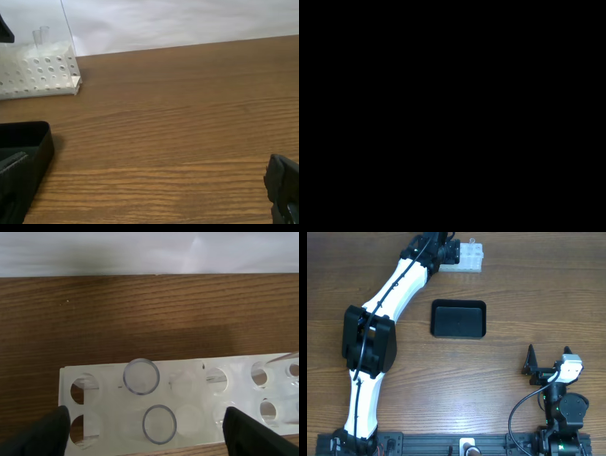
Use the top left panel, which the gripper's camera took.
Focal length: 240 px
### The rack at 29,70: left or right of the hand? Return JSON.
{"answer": "left"}

